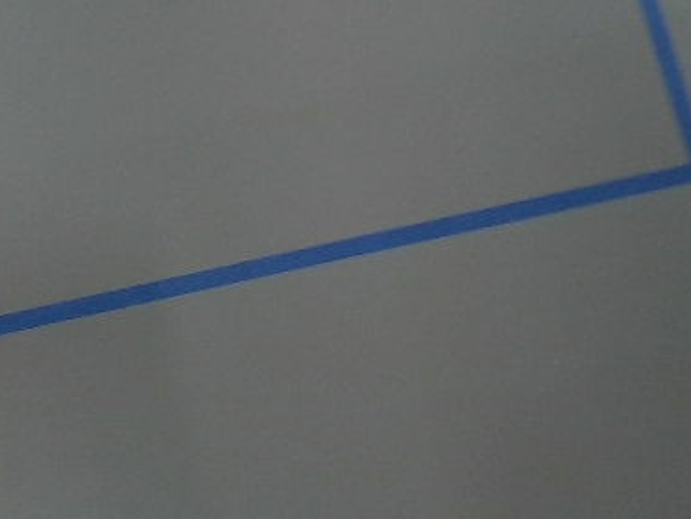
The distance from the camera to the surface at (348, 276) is 43 cm.
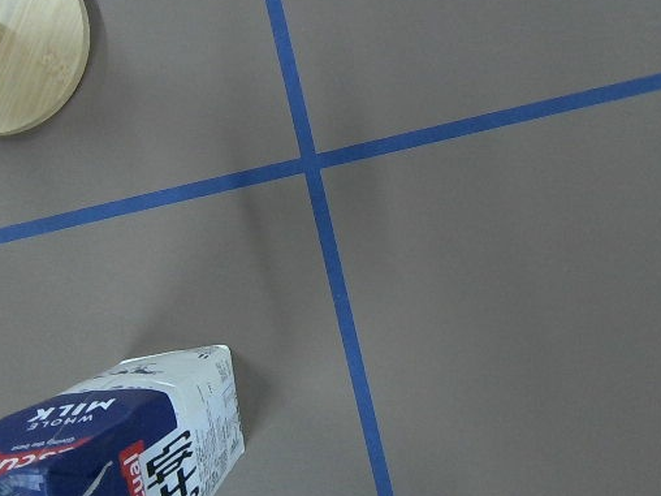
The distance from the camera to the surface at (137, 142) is 40 cm.
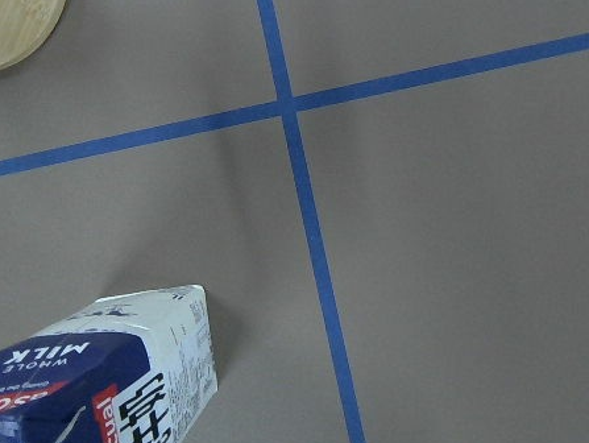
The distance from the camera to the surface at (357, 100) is 39 cm.
